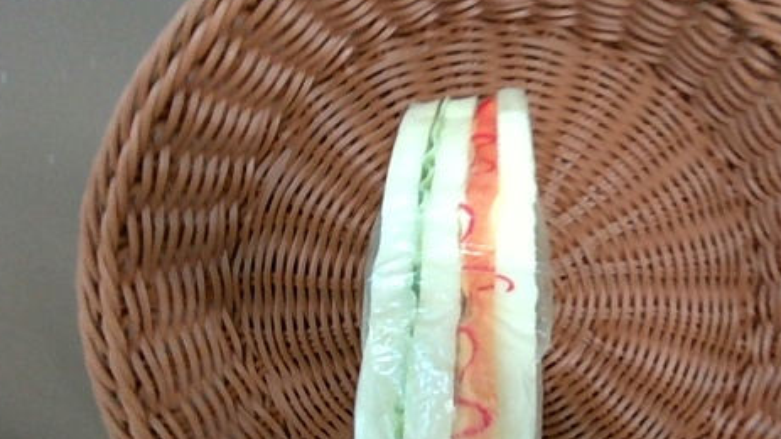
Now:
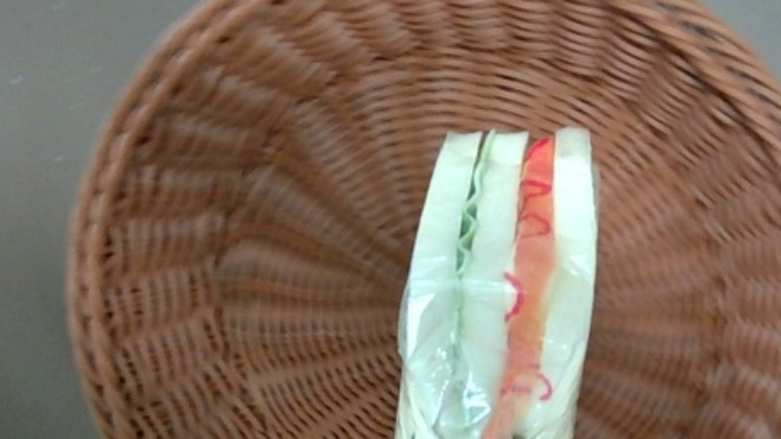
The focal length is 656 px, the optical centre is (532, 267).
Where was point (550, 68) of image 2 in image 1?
[573, 36]
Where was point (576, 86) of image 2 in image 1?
[600, 53]
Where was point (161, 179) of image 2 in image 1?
[175, 164]
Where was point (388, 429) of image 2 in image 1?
hidden
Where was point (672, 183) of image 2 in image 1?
[702, 145]
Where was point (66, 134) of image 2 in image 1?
[60, 133]
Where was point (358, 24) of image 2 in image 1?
out of view
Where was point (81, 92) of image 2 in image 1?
[76, 87]
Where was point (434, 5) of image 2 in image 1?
out of view
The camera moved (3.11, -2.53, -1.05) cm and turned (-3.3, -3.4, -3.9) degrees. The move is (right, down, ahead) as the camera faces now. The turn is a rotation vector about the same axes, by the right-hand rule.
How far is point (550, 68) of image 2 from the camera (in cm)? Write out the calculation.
Same point in image 1: (573, 36)
Lens distortion: small
Corrected for the turn = (573, 36) rotated by (3.3, 3.4, 3.9) degrees = (631, -4)
Shift in x = 631 - 550 = 81 px
Pixels from centre = 631 - 532 = 99 px
Depth = (focal length * move right - pixels from centre * move ahead) / shift = (656 * 3.11 - 99 * (-1.05)) / 81 = (2040.16 - (-103.95)) / 81 = 2144.11 / 81 = 26.5 cm
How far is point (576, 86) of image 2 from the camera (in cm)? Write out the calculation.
Same point in image 1: (600, 53)
Lens distortion: small
Corrected for the turn = (600, 53) rotated by (3.3, 3.4, 3.9) degrees = (658, 15)
Shift in x = 658 - 576 = 82 px
Pixels from centre = 658 - 532 = 126 px
Depth = (focal length * move right - pixels from centre * move ahead) / shift = (656 * 3.11 - 126 * (-1.05)) / 82 = (2040.16 - (-132.3)) / 82 = 2172.46 / 82 = 26.5 cm
